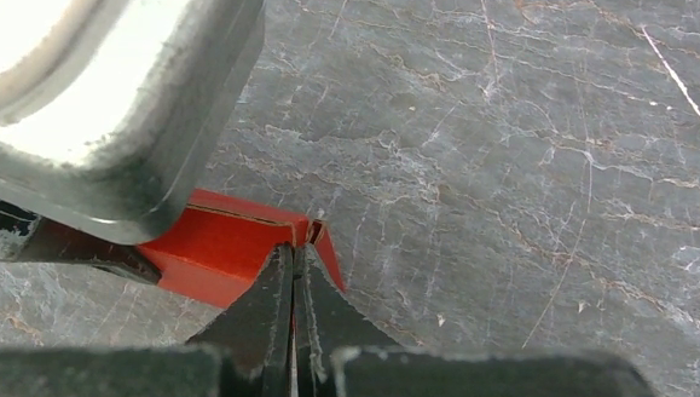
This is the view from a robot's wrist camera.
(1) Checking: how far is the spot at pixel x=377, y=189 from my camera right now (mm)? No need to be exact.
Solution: about 255 mm
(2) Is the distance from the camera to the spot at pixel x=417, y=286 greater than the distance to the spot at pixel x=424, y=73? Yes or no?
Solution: no
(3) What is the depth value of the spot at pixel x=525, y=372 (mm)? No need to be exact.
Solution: about 34 mm
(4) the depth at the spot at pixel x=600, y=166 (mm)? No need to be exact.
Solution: about 254 mm
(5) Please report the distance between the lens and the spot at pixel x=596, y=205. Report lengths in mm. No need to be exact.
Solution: about 246 mm
